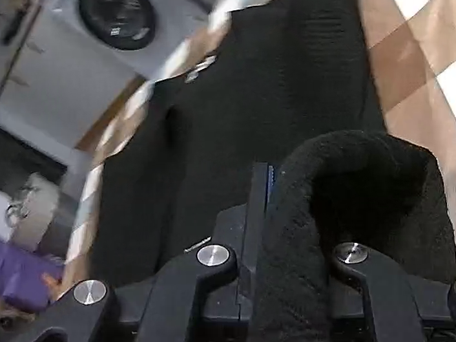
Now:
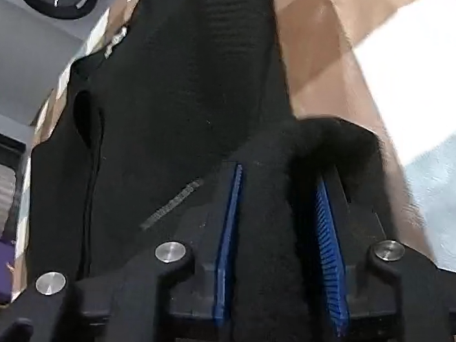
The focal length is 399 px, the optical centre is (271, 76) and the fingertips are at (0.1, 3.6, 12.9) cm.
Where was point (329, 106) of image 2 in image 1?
[415, 123]
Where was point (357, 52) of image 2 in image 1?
[439, 79]
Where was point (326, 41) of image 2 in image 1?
[413, 71]
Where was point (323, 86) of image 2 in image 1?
[411, 107]
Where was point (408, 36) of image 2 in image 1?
out of view
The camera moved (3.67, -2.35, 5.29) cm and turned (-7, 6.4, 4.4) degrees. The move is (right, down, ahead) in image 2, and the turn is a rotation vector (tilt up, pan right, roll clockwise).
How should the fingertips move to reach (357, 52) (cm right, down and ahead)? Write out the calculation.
In image 1: (439, 79)
Lens distortion: large, but it mostly cancels out here
Without the rotation = (439, 79) rotated by (7, -6.4, -4.4) degrees = (388, 20)
Parallax in y = 20 - 52 = -32 px
Pixels from centre = 20 - 76 = -56 px
Depth = (focal length * move down - pixels from centre * move ahead) / parallax = (399 * (-2.35) - (-56) * 5.29) / (-32) = (-937.65 - (-296.24)) / (-32) = -641.41 / (-32) = 20.0 cm
Right of the camera = (x - centre x) * depth / focal length = (357 - 271) * 20.0 / 399 = 4.3 cm
Down from the camera = (y - centre y) * depth / focal length = (52 - 76) * 20.0 / 399 = -1.2 cm
Offset = (right, down, depth) - fingertips = (4.3, -1.2, 20.0) - (0.1, 3.6, 12.9) = (4.2, -4.8, 7.1) cm
Between the fingers? no
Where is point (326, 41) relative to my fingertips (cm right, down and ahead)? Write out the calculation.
In image 1: (413, 71)
Lens distortion: too large to triangulate
Depth ≈ 21.8 cm
Right of the camera = (x - centre x) * depth / focal length = (326 - 271) * 21.8 / 399 = 3.0 cm
Down from the camera = (y - centre y) * depth / focal length = (41 - 76) * 21.8 / 399 = -1.9 cm
Offset = (right, down, depth) - fingertips = (3.0, -1.9, 21.8) - (0.1, 3.6, 12.9) = (2.9, -5.5, 8.9) cm
Between the fingers? no
